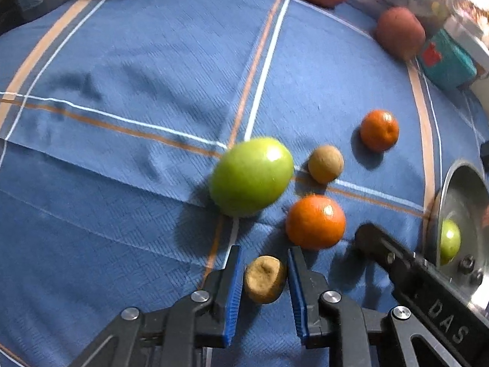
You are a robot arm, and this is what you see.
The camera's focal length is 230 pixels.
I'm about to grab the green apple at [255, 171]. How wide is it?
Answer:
about 5.0cm
